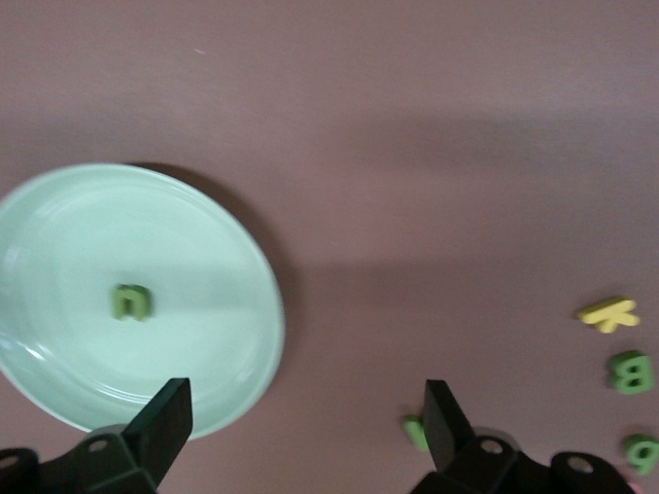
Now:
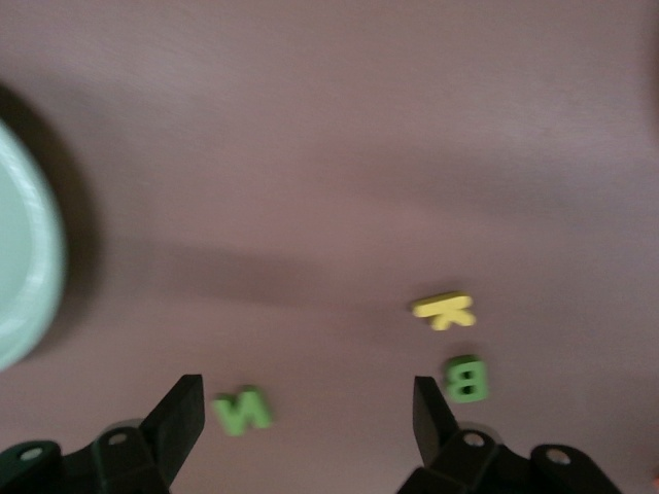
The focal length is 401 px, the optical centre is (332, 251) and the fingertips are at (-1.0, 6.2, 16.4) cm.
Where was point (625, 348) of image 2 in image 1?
out of view
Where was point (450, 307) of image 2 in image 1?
[616, 311]
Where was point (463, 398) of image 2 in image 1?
[630, 390]
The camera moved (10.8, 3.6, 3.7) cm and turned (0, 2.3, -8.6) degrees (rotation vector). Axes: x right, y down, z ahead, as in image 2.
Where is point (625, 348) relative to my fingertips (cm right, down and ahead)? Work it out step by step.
In image 1: out of view, so can't triangulate
Depth ≈ 26.7 cm
Right of the camera ≈ 19.8 cm
Down from the camera ≈ 6.6 cm
From the fingertips = (right, down, depth) - fingertips = (19.8, 6.6, 26.7) - (-1.0, 6.2, 16.4) = (20.8, 0.4, 10.3) cm
Between the fingers? no
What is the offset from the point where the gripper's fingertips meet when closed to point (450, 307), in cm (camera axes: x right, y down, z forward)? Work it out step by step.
In image 1: (616, 311)
Lens distortion: small
Corrected for the turn = (616, 311) rotated by (0, -2.3, 8.6) degrees = (581, 349)
Shift in x = 581 - 450 = 131 px
Pixels from centre = 581 - 332 = 249 px
Depth = (focal length × move right - pixels from centre × move ahead) / shift = (401 × 10.8 - 249 × 3.7) / 131 = (4330.8 - 921.3) / 131 = 3409.5 / 131 = 26.0 cm
Right of the camera = (x - centre x) × depth / focal length = (450 - 332) × 26.0 / 401 = 7.7 cm
Down from the camera = (y - centre y) × depth / focal length = (307 - 251) × 26.0 / 401 = 3.6 cm
From the fingertips = (right, down, depth) - fingertips = (7.7, 3.6, 26.0) - (-1.0, 6.2, 16.4) = (8.7, -2.6, 9.6) cm
Between the fingers? no
